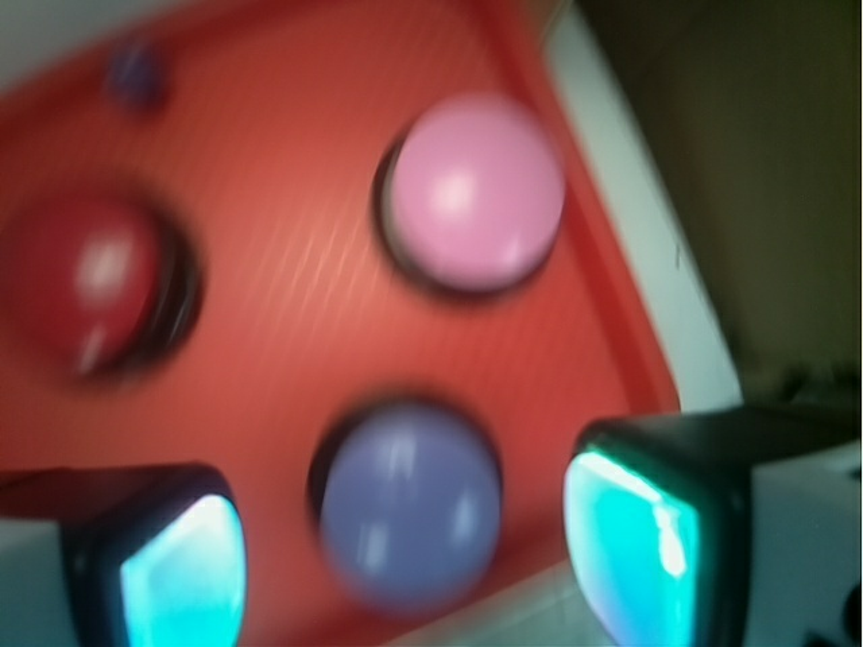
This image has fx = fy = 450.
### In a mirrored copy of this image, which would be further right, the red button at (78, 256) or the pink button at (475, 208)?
the red button

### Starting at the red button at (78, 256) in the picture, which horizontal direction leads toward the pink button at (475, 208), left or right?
right

